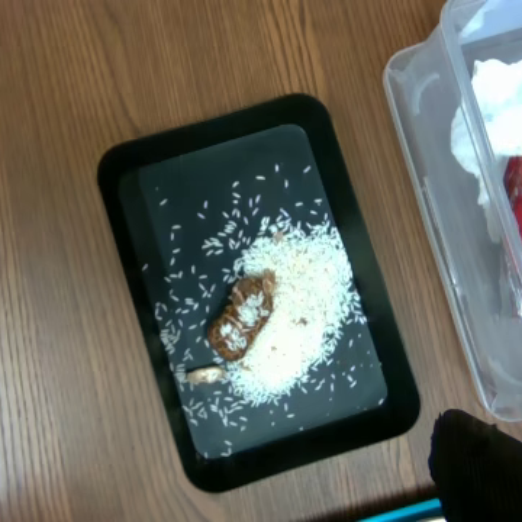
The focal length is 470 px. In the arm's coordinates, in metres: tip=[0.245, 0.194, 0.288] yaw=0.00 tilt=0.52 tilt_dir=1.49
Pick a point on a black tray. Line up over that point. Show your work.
Black tray: pixel (267, 145)
Where the gripper would land: (191, 326)
Error right in the picture ≈ 0.062 m
Error up in the picture ≈ 0.153 m
Picture right, in the arm's axes = (cos(yaw), sin(yaw)) = (cos(0.00), sin(0.00)) = (1.000, 0.000)
Picture up, in the arm's axes = (-sin(yaw), cos(yaw)) = (0.000, 1.000)
Move = error right × picture right + error up × picture up = 0.062 × (1.000, 0.000) + 0.153 × (0.000, 1.000) = (0.062, 0.153) m
New position = tip + move = (0.245, 0.194) + (0.062, 0.153) = (0.307, 0.347) m
Distance to move = √(0.062² + 0.153²) = 0.165 m
Lined up already (within 0.02 m)? 0.165 ≥ 0.02, so no
